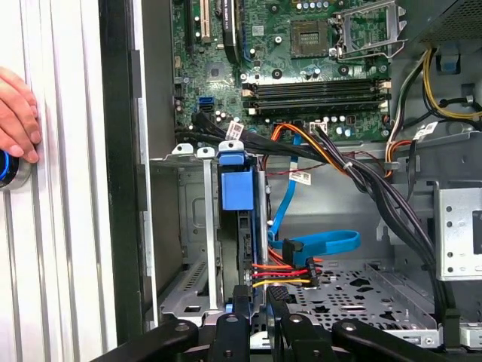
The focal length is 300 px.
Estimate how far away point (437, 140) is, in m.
0.24
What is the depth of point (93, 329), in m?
0.39
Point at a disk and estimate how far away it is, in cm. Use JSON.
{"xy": [242, 226], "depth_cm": 21.5}
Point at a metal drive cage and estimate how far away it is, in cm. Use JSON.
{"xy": [209, 234], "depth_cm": 21.3}
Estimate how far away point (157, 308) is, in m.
0.21
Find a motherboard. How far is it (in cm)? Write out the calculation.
Position in the image: (301, 53)
Endpoints: (175, 70), (388, 70)
Size in pixels = 388 - 175 = 213 px
Real size: about 24.5 cm
Distance from the camera = focal length * real size / size in pixels = 300 * 24.5 / 213 = 34.5 cm
